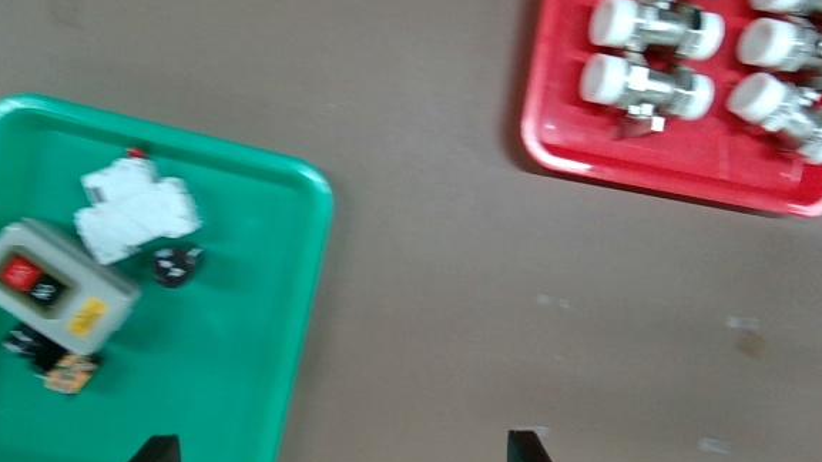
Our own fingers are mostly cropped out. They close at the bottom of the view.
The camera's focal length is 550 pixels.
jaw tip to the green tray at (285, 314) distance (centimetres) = 30.5
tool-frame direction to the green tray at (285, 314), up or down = down
